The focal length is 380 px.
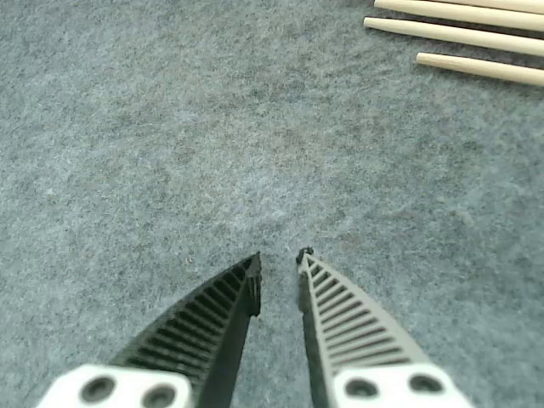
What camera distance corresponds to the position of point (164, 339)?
8.9 centimetres

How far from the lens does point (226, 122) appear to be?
193 mm

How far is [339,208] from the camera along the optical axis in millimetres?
162

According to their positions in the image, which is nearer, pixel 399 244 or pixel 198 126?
pixel 399 244

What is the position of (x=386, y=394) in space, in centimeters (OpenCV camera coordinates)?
(2.0, 3.4, 6.8)

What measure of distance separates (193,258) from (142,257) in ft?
0.092

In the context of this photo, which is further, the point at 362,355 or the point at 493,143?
the point at 493,143

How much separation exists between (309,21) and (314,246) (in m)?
0.115

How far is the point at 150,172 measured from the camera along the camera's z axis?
200 mm

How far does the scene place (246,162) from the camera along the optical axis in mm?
183

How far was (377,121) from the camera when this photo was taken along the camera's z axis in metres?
0.168

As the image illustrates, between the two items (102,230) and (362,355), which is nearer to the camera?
(362,355)

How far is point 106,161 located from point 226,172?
0.075m

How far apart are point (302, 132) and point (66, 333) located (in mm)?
149

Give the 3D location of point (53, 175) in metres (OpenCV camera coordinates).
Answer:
(-0.126, -0.016, 0.222)

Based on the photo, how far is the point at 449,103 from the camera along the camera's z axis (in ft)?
0.526

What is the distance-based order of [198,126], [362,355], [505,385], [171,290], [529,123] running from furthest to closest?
1. [198,126]
2. [171,290]
3. [529,123]
4. [505,385]
5. [362,355]

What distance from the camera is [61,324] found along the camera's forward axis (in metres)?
0.189

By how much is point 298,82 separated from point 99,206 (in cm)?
12.2

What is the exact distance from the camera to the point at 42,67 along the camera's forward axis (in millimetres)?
256

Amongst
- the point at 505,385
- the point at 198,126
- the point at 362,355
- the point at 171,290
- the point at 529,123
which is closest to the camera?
the point at 362,355

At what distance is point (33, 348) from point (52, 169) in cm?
9.8

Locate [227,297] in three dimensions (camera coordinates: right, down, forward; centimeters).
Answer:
(-1.3, 2.7, 11.0)
